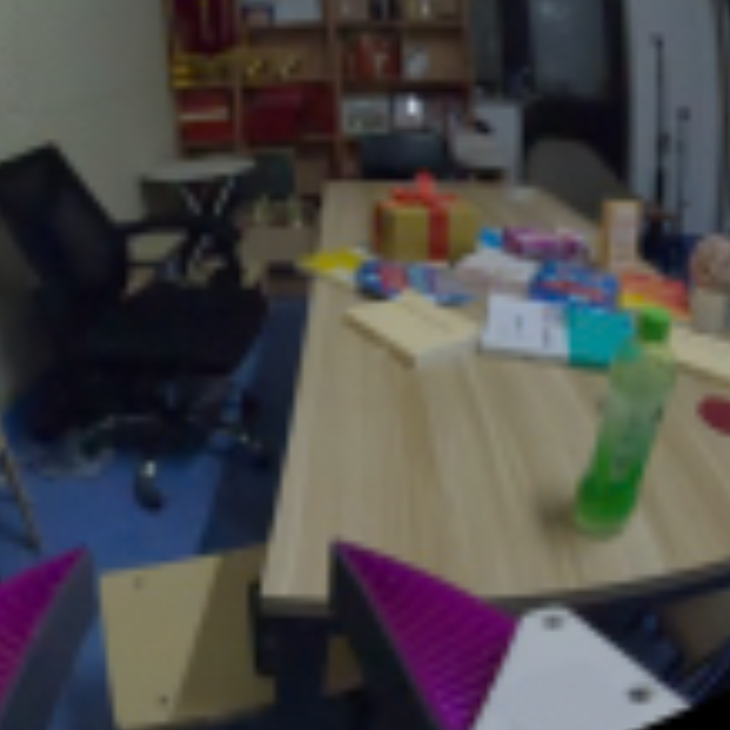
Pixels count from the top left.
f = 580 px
Q: what depth is the point at <251, 150> at
Measure in m.
A: roughly 3.12 metres
Q: Where along the depth axis is the point at <137, 16>, counting from the camera, in m?
A: roughly 2.29 metres
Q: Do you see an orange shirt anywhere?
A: nope
Q: Locate the long wooden worktop with one point.
A: <405, 438>
Q: Locate a tall green plastic cup-like vessel and estimate the distance from the camera (m).
A: <619, 445>, 0.49 metres
